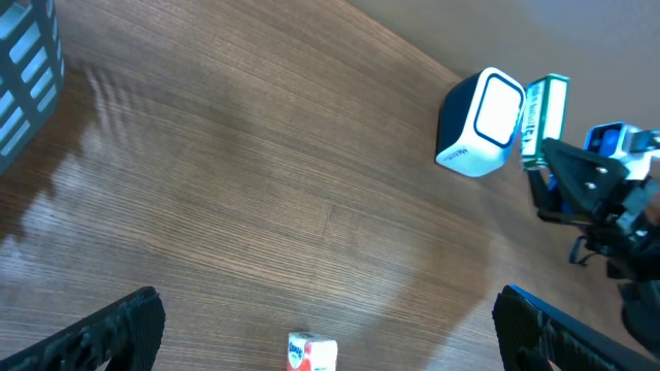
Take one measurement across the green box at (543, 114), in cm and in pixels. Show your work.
Actual span ≈ 10.0 cm
Edges: (537, 168), (549, 75)
Span in pixels = √((549 − 537)² + (168 − 75)²) = 94 px
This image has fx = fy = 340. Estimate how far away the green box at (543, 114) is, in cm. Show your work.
Distance from the camera = focal length × actual span / span in pixels = 340 × 10.0 / 94 = 36.2 cm
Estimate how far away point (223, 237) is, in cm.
31.2
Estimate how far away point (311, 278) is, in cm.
34.4
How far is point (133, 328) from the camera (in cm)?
8.2
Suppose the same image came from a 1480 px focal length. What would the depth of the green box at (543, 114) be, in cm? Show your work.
Distance from the camera = focal length × actual span / span in pixels = 1480 × 10.0 / 94 = 157.4 cm
